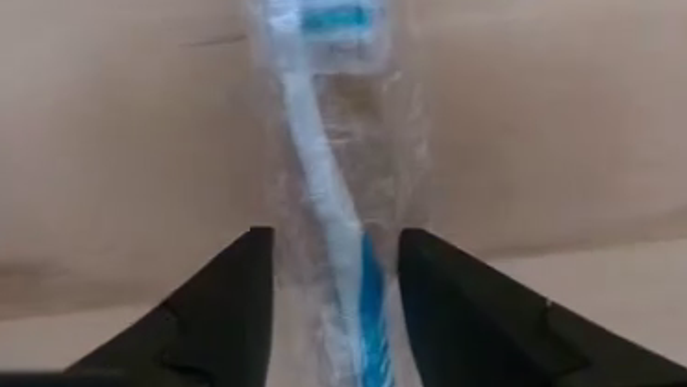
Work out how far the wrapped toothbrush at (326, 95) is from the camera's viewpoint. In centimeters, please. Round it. 10 centimeters
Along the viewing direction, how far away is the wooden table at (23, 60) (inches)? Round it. 4 inches
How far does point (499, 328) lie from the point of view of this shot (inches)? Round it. 3 inches
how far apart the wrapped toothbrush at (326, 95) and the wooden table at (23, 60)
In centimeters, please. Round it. 6 centimeters
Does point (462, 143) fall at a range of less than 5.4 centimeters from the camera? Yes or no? No
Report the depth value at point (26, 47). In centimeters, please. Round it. 10 centimeters
